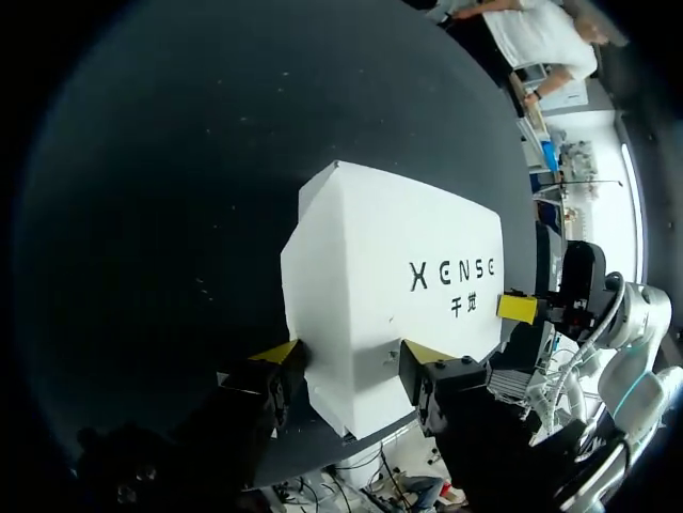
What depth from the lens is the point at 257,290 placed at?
0.113m

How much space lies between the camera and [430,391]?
0.070 metres

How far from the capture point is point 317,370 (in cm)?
11.4

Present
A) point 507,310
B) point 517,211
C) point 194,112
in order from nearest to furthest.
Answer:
point 194,112 < point 507,310 < point 517,211

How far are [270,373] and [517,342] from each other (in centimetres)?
127.6

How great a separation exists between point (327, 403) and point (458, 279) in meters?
0.118

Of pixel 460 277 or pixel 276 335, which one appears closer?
pixel 276 335

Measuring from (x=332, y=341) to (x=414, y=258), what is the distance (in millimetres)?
61

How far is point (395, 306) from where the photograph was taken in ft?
0.364

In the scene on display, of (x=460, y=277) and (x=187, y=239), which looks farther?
(x=460, y=277)

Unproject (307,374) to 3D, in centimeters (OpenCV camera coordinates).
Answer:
(-2.6, 6.6, 12.1)

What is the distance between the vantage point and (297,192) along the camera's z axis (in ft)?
0.405

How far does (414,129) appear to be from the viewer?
179 mm

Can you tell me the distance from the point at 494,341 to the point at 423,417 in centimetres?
17.5

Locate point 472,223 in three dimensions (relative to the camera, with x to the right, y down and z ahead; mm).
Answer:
(95, -32, 158)

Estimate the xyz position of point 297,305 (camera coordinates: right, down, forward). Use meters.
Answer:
(-0.029, 0.022, 0.116)

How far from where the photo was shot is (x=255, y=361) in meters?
0.086

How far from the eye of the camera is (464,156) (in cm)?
23.1

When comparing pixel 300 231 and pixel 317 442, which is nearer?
pixel 300 231

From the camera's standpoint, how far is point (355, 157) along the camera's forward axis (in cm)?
14.5

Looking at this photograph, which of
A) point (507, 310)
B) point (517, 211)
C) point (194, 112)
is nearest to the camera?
point (194, 112)

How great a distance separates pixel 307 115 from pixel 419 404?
0.173 metres

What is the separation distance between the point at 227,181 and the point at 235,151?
0.019 m
